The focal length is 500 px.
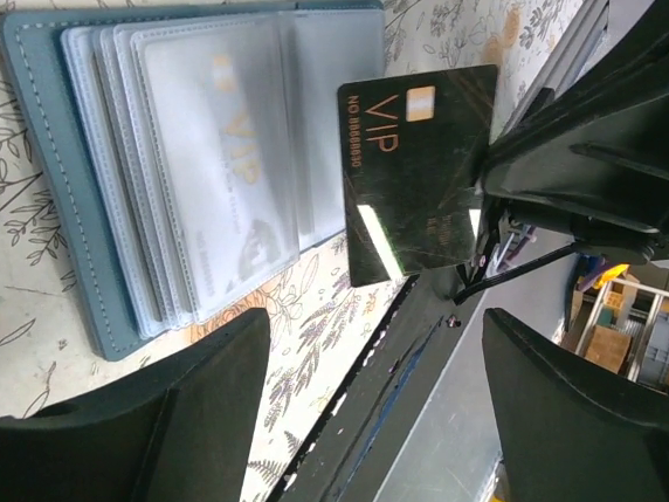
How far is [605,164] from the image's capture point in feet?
0.59

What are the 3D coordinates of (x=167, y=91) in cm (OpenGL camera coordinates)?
(-4.7, 4.6, -14.8)

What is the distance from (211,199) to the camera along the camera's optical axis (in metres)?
0.17

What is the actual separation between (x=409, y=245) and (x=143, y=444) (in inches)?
5.23

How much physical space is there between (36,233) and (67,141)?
0.091ft

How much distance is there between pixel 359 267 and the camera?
0.639 feet

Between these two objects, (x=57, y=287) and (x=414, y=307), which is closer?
(x=57, y=287)

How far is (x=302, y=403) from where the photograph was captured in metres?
0.27

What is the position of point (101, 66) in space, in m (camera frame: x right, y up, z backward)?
(-0.060, 0.048, -0.136)

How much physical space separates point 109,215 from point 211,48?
59mm

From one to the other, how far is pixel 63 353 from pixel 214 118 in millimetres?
86

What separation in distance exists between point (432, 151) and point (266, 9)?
0.267ft

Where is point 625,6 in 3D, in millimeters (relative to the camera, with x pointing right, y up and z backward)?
(341, 288, -554)

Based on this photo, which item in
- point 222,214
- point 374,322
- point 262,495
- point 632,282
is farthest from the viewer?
point 632,282

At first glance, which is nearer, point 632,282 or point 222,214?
point 222,214

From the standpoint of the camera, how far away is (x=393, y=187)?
17.6cm

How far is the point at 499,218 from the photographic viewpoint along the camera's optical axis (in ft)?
1.34

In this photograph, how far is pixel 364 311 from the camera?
11.79 inches

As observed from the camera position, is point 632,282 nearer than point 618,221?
No

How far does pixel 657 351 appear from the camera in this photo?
347.4cm

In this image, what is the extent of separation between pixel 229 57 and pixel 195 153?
33mm

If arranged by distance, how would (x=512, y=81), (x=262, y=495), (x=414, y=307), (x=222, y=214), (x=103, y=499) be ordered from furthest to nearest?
(x=512, y=81) → (x=414, y=307) → (x=262, y=495) → (x=222, y=214) → (x=103, y=499)

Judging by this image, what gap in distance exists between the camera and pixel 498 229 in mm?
416
